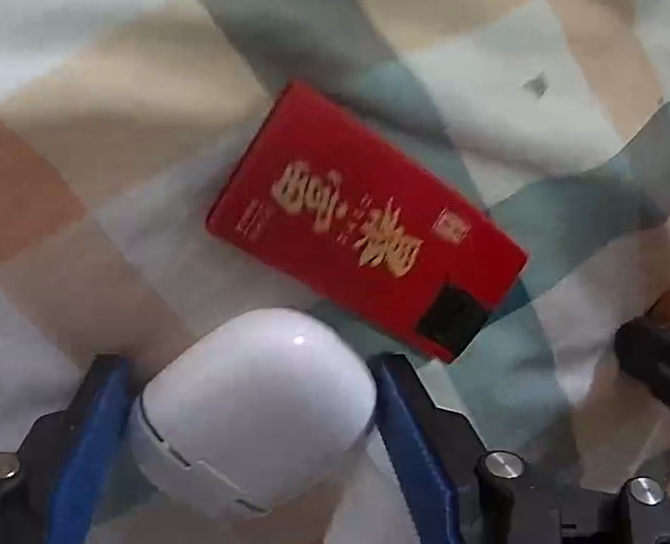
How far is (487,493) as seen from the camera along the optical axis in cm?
7.4

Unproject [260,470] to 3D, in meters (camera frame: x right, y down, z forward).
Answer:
(-0.015, 0.043, 0.103)

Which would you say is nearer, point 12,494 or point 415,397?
point 12,494

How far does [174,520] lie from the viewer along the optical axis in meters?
0.12

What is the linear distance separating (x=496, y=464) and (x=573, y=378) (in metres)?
0.07

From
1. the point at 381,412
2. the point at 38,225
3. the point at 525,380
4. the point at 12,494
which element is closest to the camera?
the point at 12,494

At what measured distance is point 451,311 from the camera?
0.379ft

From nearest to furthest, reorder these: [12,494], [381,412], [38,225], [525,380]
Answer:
[12,494], [38,225], [381,412], [525,380]

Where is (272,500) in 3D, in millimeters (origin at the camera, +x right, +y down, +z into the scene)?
(-12, 51, 107)

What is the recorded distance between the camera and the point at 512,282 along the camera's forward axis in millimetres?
120

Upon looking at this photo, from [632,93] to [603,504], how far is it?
10.0 centimetres

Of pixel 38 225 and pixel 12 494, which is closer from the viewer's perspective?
pixel 12 494

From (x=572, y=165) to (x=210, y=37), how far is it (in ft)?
0.29

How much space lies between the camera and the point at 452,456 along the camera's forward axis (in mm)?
82

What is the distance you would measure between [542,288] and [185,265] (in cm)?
8.7

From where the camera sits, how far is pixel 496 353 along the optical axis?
0.13 m

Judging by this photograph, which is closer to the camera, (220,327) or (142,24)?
(142,24)

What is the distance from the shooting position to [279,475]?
0.343 feet

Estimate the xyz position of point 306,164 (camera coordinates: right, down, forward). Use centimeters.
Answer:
(-0.5, -2.0, 9.5)

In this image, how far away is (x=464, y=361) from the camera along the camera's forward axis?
0.409 feet

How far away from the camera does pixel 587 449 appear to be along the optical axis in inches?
6.05

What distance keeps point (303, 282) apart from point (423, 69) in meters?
0.05
